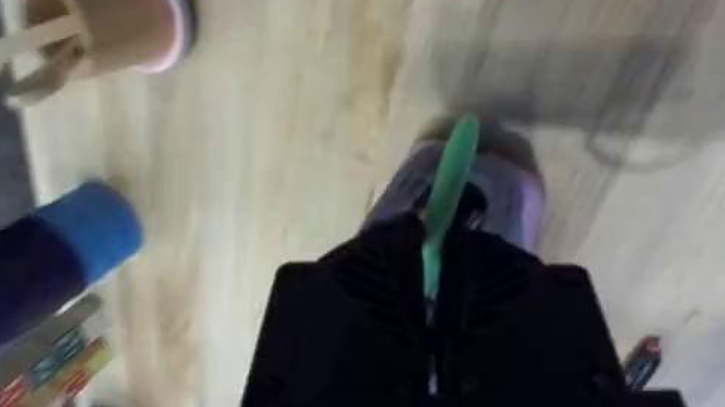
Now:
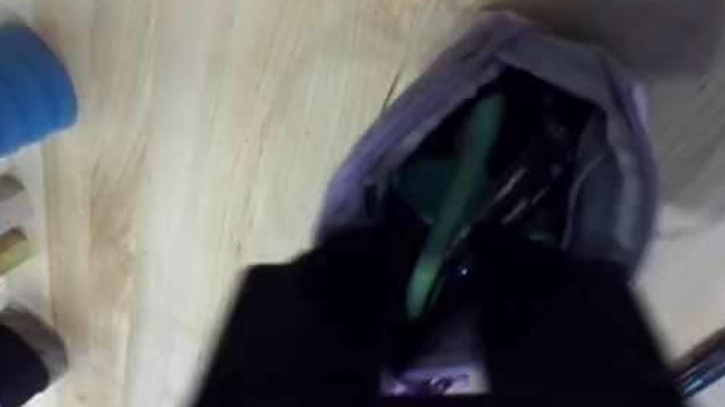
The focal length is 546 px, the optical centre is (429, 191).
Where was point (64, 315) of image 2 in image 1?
[141, 406]
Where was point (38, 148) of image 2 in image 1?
[115, 272]
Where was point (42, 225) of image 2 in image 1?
[118, 332]
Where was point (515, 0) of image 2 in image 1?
[440, 129]
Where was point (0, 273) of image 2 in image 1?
[88, 377]
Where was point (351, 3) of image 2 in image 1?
[332, 143]
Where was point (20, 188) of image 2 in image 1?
[100, 303]
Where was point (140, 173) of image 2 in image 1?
[195, 280]
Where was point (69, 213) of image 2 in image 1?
[140, 319]
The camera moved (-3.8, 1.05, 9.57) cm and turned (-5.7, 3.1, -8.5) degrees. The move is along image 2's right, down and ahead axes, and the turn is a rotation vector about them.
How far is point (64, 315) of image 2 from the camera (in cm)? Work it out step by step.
In image 1: (141, 406)
Lens distortion: small
Corrected for the turn = (141, 406) rotated by (5.7, -3.1, 8.5) degrees = (87, 305)
Parallax in x = 87 - 64 = 23 px
Pixels from centre = 87 - 429 = -342 px
Depth = (focal length * move right - pixels from centre * move ahead) / parallax = (546 * (-3.8) - (-342) * 9.57) / 23 = (-2074.8 - (-3272.94)) / 23 = 1198.14 / 23 = 52.1 cm
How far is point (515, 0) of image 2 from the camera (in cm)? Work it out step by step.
In image 1: (440, 129)
Lens distortion: small
Corrected for the turn = (440, 129) rotated by (5.7, -3.1, 8.5) degrees = (424, 74)
Parallax in x = 424 - 515 = -91 px
Pixels from centre = 424 - 429 = -5 px
Depth = (focal length * move right - pixels from centre * move ahead) / parallax = (546 * (-3.8) - (-5) * 9.57) / (-91) = (-2074.8 - (-47.85)) / (-91) = -2026.95 / (-91) = 22.3 cm
